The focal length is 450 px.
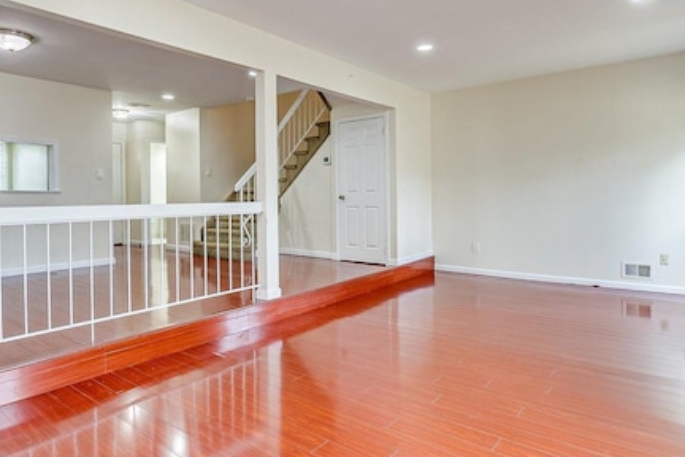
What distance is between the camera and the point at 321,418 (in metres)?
2.40

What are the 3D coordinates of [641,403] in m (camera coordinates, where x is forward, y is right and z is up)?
(2.56, 1.59, -0.92)

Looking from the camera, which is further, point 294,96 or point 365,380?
point 294,96

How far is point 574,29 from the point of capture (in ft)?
13.4

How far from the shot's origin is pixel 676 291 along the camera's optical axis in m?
5.10

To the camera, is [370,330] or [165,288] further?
[165,288]

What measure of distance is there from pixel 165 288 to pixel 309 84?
259 centimetres

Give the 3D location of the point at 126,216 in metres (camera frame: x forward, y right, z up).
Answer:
(3.10, -1.50, 0.09)

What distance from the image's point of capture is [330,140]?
6637 millimetres

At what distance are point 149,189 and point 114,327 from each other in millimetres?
6575

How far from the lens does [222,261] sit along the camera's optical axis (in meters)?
6.81

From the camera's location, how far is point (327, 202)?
22.0 ft

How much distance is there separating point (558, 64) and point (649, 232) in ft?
7.03

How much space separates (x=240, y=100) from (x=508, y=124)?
166 inches

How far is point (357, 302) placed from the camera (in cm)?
491

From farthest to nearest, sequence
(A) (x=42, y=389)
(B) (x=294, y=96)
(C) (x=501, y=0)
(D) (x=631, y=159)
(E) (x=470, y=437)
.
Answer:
(B) (x=294, y=96) > (D) (x=631, y=159) > (C) (x=501, y=0) > (A) (x=42, y=389) > (E) (x=470, y=437)

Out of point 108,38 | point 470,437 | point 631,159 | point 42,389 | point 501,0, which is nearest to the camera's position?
point 470,437

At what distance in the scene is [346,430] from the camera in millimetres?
2278

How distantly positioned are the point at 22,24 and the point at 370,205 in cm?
427

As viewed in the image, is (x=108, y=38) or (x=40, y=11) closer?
(x=40, y=11)

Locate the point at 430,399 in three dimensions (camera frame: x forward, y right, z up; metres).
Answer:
(2.62, 0.48, -0.93)

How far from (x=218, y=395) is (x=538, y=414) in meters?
1.72

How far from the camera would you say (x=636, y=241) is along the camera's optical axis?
208 inches
